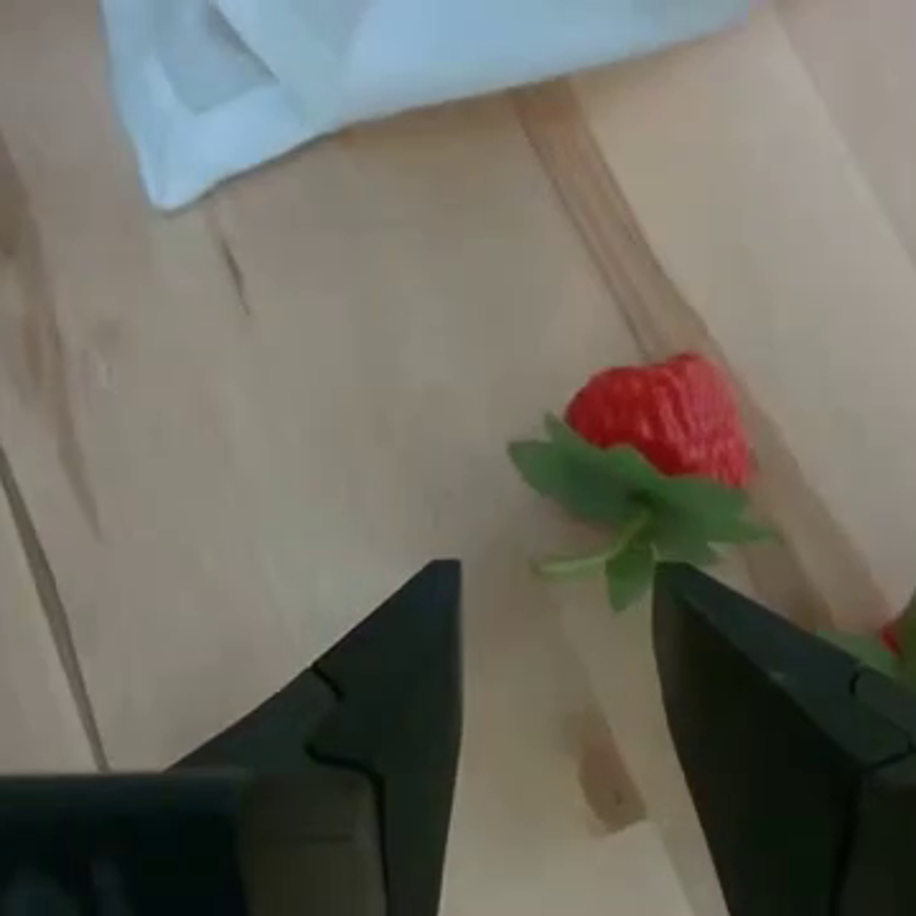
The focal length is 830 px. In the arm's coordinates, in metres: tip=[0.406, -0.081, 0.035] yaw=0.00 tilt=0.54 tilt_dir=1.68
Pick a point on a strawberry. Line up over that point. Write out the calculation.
Strawberry: at (655, 428)
Going straight down, the gripper lands at: (574, 599)
Error right in the picture ≈ 0.012 m
Error up in the picture ≈ 0.026 m
Picture right, in the arm's axes = (cos(yaw), sin(yaw)) = (cos(0.00), sin(0.00)) = (1.000, 0.000)
Picture up, in the arm's axes = (-sin(yaw), cos(yaw)) = (0.000, 1.000)
Move = error right * picture right + error up * picture up = 0.012 * (1.000, 0.000) + 0.026 * (0.000, 1.000) = (0.012, 0.026) m
Target = tip + move = (0.406, -0.081) + (0.012, 0.026) = (0.418, -0.055) m
Distance to move = sqrt(0.012^2 + 0.026^2) = 0.029 m
Lined up to begin with (within 0.02 m)? 0.029 >= 0.02, so no
